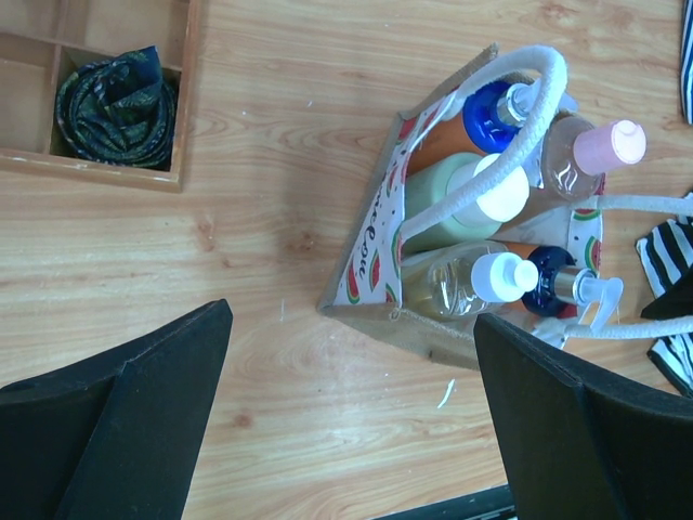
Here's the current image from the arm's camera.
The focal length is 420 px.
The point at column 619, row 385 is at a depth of 8 cm.
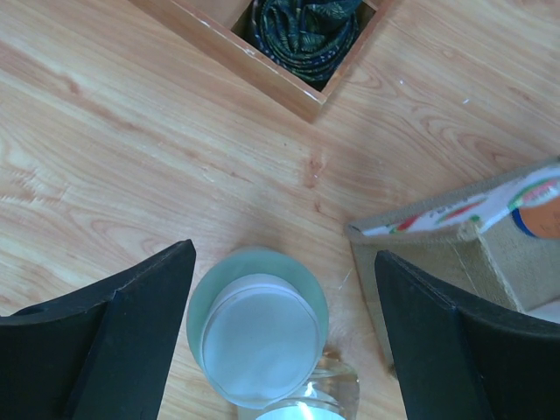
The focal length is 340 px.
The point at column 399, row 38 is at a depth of 31 cm.
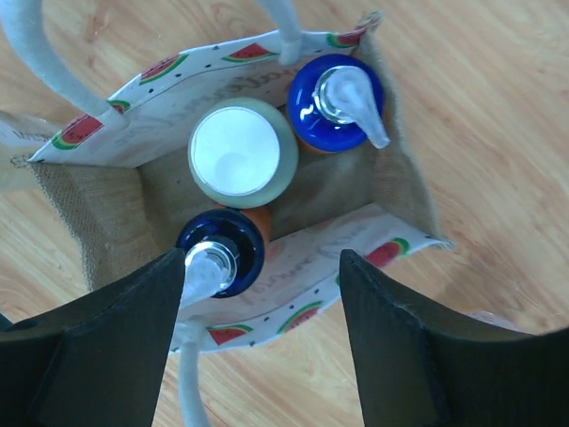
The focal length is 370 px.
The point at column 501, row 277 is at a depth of 36 cm.
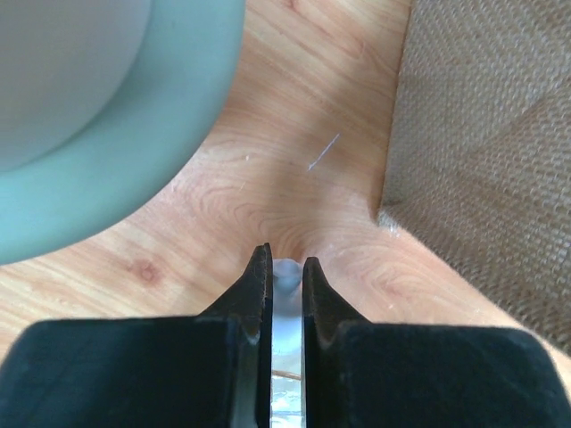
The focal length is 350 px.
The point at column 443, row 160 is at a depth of 14 cm.
